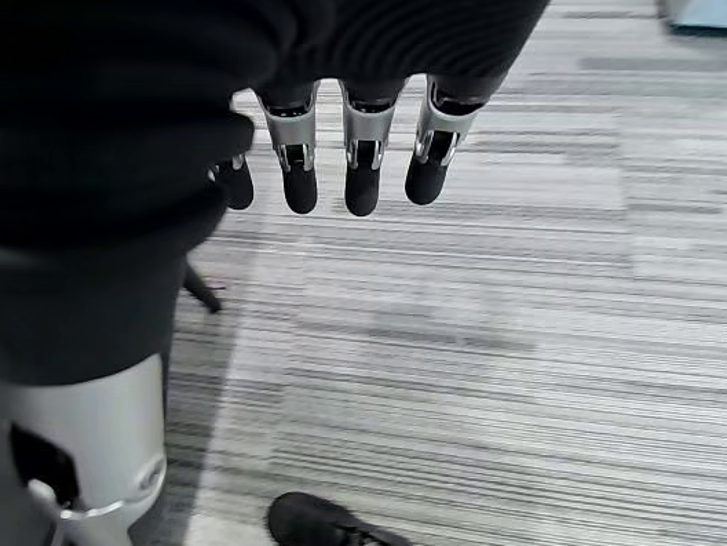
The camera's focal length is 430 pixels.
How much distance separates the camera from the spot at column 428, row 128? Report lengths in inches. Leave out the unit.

6.1

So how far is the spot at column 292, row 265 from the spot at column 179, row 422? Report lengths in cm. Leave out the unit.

27.5

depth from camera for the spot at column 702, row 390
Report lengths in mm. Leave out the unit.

561

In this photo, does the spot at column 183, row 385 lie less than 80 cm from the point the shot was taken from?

Yes

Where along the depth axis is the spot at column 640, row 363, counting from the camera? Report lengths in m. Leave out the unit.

0.578

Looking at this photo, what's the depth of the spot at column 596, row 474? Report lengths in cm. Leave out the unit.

52.4

